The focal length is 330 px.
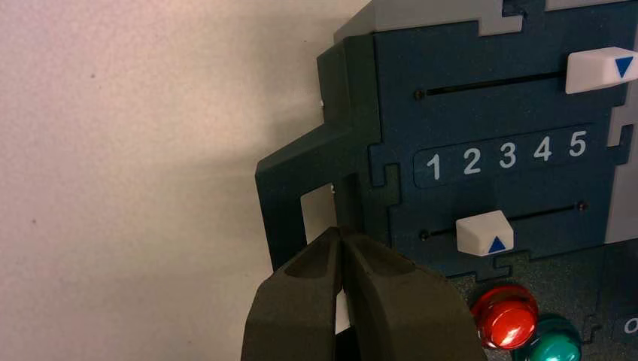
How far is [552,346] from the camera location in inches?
5.41

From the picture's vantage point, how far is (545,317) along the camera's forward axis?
0.465 feet

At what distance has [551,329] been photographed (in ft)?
0.459
